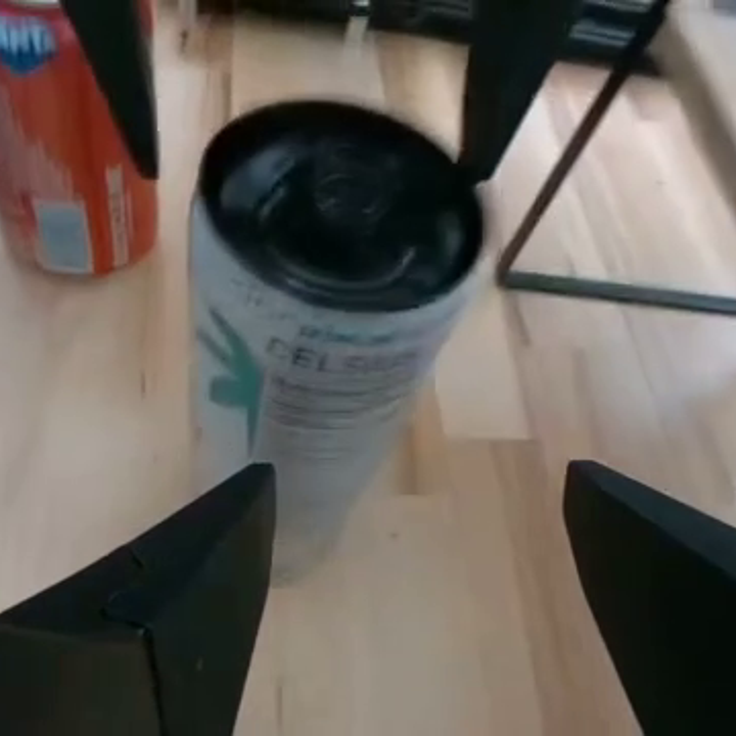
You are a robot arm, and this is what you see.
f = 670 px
Input: How far does the hand have to reach forward to get level with the orange can at (x=50, y=58)? No need to be exact.
Output: 0.12 metres
Input: sideways and vertical correction to aim the gripper at the orange can at (x=50, y=58)? No need to be exact.
Output: 0.10 metres left and 0.07 metres up
